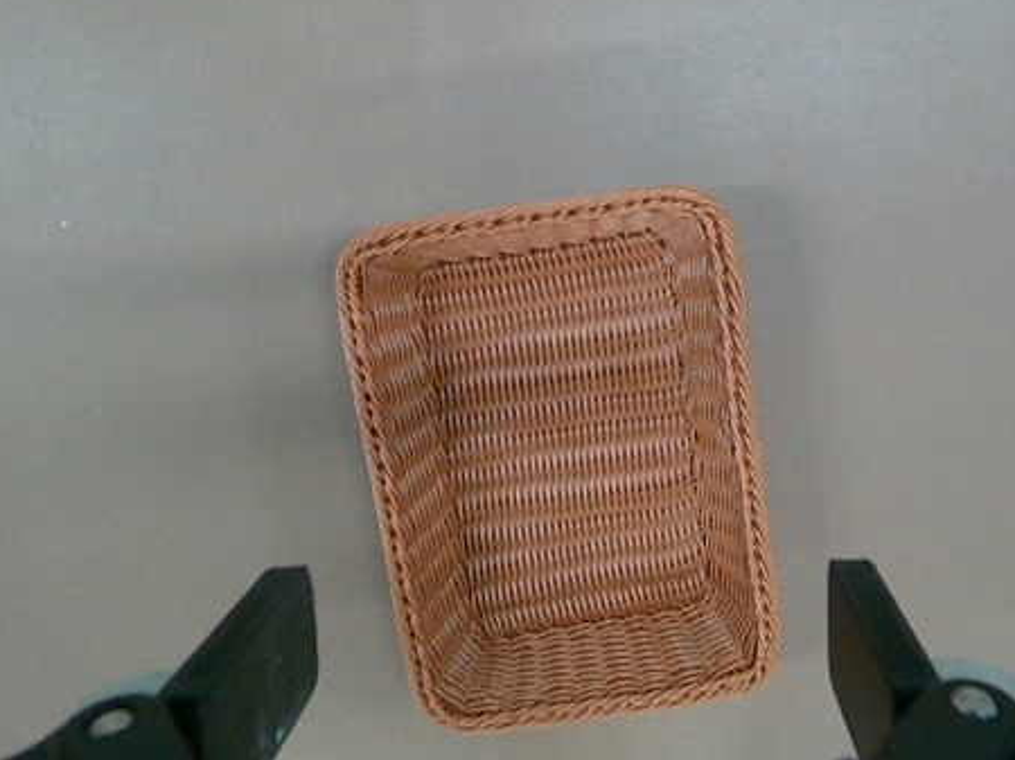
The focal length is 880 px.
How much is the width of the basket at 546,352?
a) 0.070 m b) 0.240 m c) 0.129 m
b)
